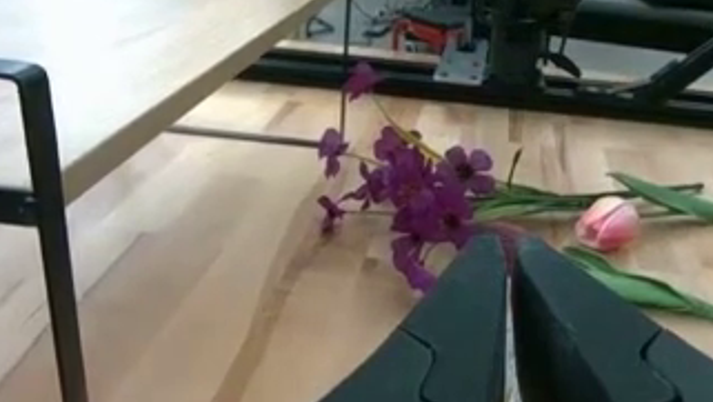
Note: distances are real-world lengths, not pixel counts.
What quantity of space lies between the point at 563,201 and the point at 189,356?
0.283 meters

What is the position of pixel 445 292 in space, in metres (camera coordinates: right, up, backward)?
(0.011, -0.011, -0.085)

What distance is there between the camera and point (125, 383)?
364 millimetres

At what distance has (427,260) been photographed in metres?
0.460

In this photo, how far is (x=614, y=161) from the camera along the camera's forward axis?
24.11 inches

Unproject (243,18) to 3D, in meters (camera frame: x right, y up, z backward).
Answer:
(-0.063, 0.103, -0.409)

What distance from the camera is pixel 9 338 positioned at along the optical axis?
393mm

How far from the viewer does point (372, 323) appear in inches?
15.91

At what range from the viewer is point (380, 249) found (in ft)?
1.555

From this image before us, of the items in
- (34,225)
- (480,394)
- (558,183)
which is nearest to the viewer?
(480,394)

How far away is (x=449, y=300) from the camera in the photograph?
3.22 inches

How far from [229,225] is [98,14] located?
161 millimetres

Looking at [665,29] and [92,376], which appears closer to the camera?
[92,376]

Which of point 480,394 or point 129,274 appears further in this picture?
point 129,274

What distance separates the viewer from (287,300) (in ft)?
1.387

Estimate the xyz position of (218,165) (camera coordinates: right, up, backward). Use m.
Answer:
(-0.106, 0.029, -0.585)

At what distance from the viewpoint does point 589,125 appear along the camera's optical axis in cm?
69.1

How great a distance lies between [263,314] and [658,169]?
1.235 ft

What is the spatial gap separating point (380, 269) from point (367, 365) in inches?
15.14

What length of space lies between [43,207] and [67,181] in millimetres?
20

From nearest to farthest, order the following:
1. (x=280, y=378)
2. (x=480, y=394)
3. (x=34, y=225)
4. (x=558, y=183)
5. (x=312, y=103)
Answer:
(x=480, y=394)
(x=34, y=225)
(x=280, y=378)
(x=558, y=183)
(x=312, y=103)

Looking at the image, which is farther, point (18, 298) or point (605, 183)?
point (605, 183)

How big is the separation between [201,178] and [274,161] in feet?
0.204
